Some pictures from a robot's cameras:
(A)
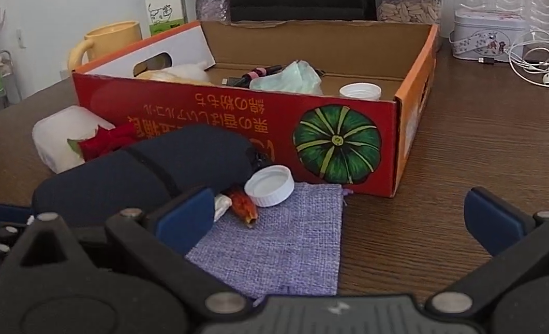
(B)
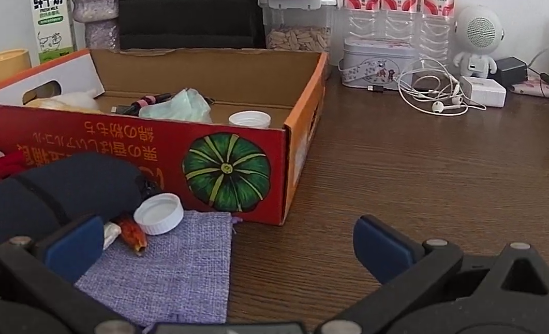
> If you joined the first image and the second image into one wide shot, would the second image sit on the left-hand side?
no
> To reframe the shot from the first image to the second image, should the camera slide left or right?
right
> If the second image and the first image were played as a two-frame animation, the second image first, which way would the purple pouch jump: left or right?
right
